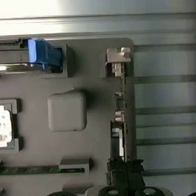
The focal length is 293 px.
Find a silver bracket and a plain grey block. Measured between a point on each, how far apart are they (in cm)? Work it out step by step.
Silver bracket: at (117, 59), depth ≈ 24.7 cm
Plain grey block: at (66, 110), depth ≈ 22.5 cm
Gap across the image ≈ 5.7 cm
Depth gap = 24.7 - 22.5 = 2.2 cm
Straight-line distance = √(gap across the image² + depth gap²) = √(5.7² + 2.2²) = 6.1 cm
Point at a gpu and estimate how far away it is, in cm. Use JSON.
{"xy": [119, 116], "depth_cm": 29.7}
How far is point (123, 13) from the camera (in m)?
0.370
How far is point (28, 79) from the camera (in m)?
0.365
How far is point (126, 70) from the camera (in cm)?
33.7
